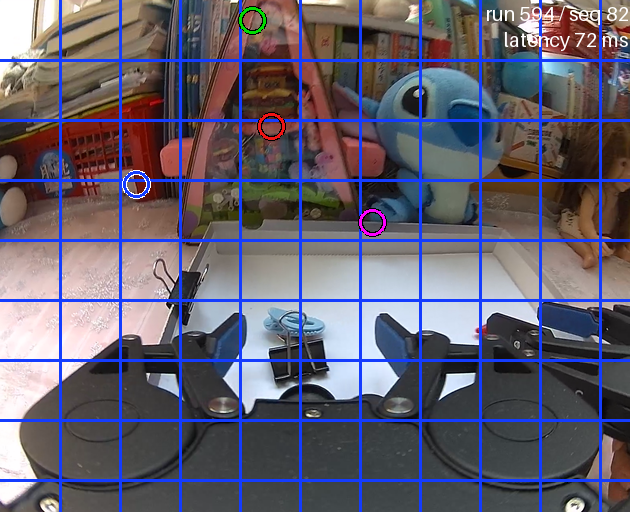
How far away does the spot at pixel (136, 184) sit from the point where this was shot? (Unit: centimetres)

33.0 centimetres

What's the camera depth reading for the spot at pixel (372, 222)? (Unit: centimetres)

26.9 centimetres

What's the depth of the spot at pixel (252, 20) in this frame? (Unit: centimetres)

17.4 centimetres

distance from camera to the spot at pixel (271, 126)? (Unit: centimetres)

24.6 centimetres

